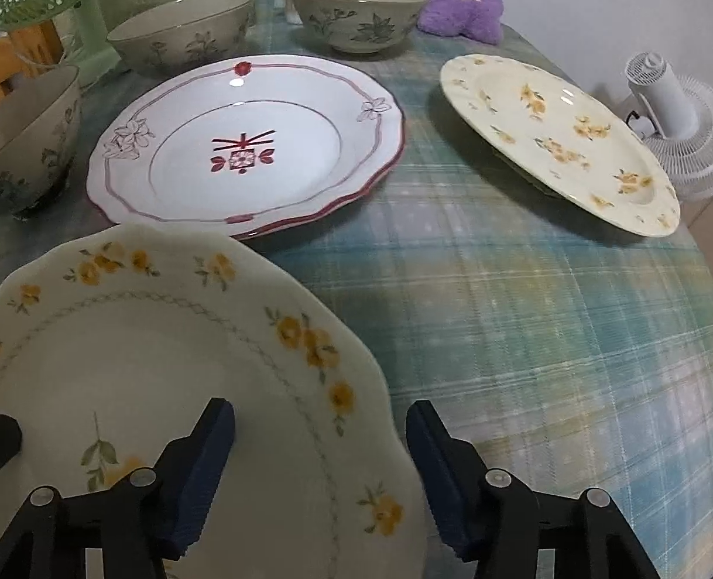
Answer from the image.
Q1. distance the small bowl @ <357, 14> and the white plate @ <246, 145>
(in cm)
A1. roughly 15.0 cm

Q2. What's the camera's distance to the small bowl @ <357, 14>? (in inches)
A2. Around 8.8 in.

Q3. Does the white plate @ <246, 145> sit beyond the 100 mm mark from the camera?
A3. yes

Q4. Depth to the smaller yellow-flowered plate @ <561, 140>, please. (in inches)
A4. It's 9.5 in away.

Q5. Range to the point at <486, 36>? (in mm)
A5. Approximately 351 mm.

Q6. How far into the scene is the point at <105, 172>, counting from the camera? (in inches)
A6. Roughly 5.9 in.

